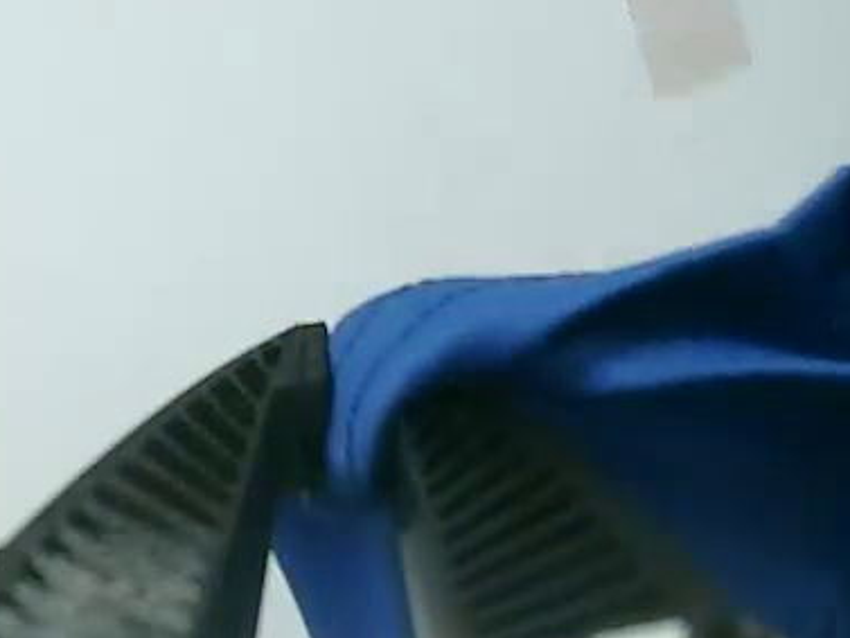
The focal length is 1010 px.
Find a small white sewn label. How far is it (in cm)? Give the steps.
Location: (686, 16)
Endpoints: (641, 45), (738, 15)
Size in pixels = √((738 - 641)² + (45 - 15)²) = 102 px
Real size ≈ 5.4 cm
Depth = focal length · real size / size in pixels = 1010 · 5.4 / 102 = 53.5 cm
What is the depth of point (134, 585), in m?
0.086
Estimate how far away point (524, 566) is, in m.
0.089
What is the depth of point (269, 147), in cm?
55.9
